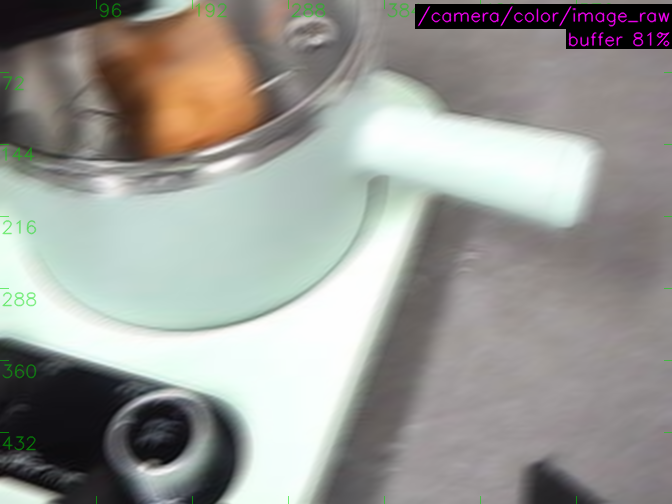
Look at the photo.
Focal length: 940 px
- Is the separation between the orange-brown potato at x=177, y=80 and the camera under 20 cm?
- no
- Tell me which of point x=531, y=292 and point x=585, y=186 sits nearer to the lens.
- point x=585, y=186
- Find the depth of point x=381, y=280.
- 37.5 cm
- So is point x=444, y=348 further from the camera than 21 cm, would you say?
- yes
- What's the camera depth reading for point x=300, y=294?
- 36.8 cm
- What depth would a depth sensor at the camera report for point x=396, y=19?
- 56.9 cm
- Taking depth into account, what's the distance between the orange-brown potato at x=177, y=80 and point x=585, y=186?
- 14.6 cm
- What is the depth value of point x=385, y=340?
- 42.3 cm
